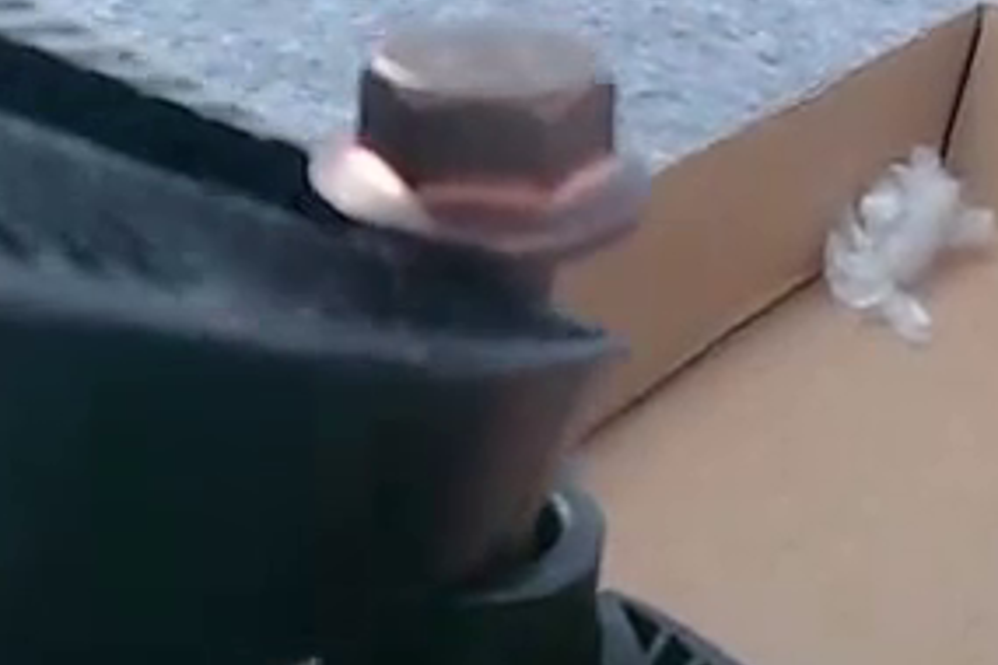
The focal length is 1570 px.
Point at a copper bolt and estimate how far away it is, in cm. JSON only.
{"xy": [481, 148], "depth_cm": 8.1}
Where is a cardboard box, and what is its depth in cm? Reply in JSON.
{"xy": [971, 537], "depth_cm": 22.1}
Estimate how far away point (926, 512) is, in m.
0.225
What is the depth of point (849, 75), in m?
0.246
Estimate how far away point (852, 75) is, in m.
0.246
